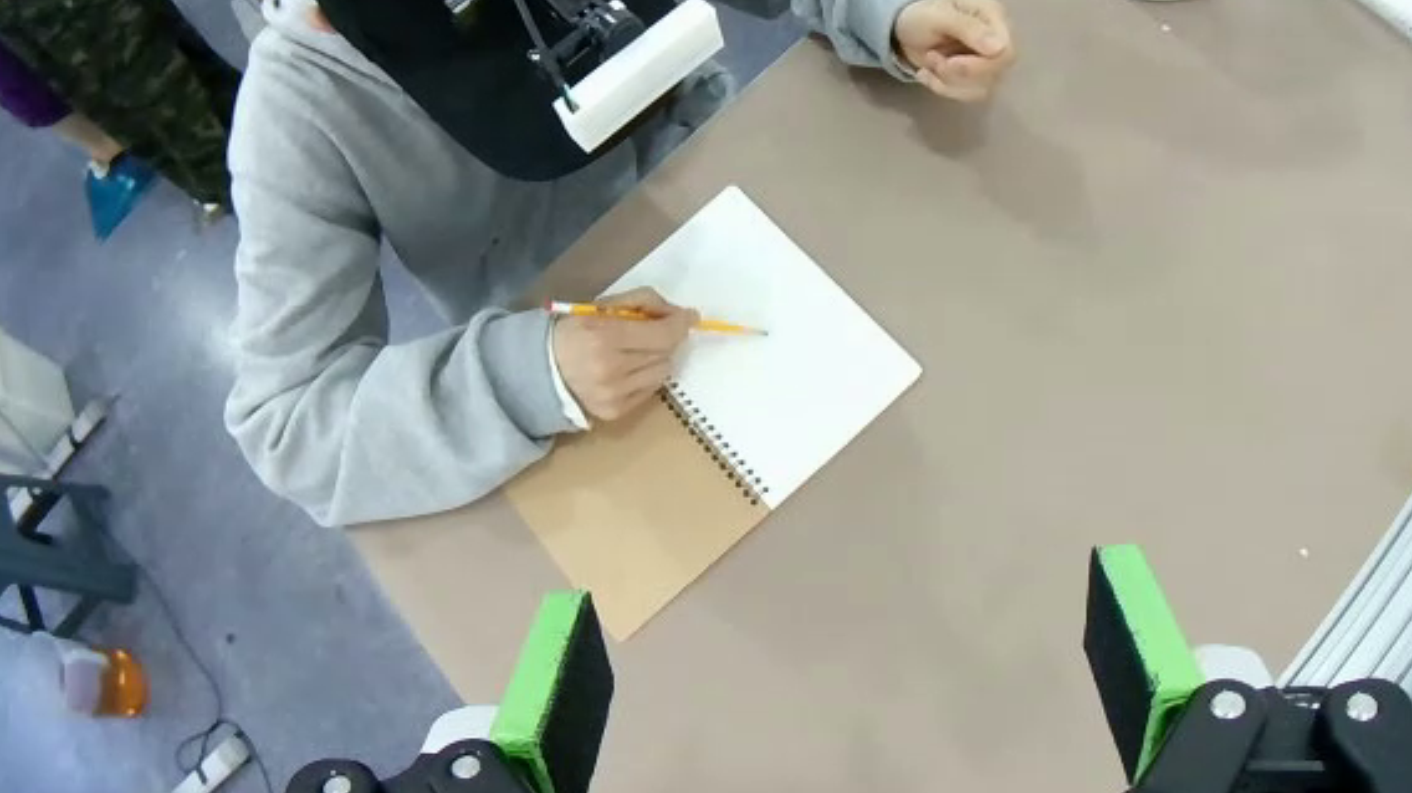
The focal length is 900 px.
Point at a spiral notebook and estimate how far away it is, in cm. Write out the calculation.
Location: (637, 503)
Opposite edges: (537, 535), (830, 276)
Span in the image = sqrt((830 - 537)^2 + (535 - 276)^2) = 391 px
Actual span: about 28.2 cm
Distance from the camera = focal length * actual span / span in the image = 900 * 28.2 / 391 = 64.9 cm
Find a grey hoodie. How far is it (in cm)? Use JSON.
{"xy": [366, 428], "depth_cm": 59.4}
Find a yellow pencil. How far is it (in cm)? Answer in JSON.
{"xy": [587, 311], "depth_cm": 58.4}
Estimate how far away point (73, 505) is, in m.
1.611
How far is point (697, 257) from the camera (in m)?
0.670
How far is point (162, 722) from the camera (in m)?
1.509
